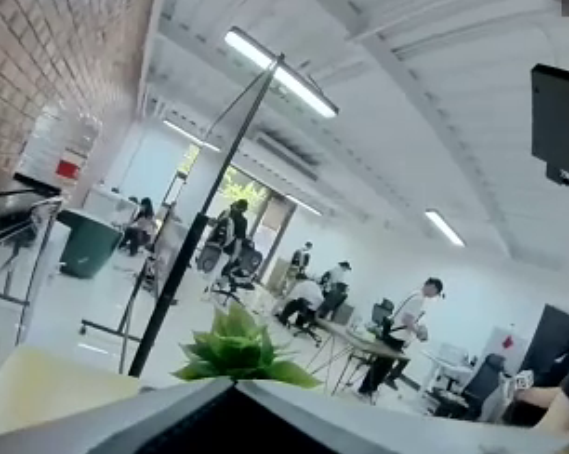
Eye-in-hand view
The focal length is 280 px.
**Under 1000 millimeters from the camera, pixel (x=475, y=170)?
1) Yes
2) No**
2) No

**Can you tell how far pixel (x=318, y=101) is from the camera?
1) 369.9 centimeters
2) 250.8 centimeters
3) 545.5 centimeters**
2) 250.8 centimeters

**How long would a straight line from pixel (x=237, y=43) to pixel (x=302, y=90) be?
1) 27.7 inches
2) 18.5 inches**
1) 27.7 inches

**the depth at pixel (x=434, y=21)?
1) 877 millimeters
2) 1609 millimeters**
2) 1609 millimeters

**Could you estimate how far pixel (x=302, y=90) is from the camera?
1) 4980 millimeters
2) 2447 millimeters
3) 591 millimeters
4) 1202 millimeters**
2) 2447 millimeters

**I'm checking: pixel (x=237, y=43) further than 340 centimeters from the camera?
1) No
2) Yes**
1) No

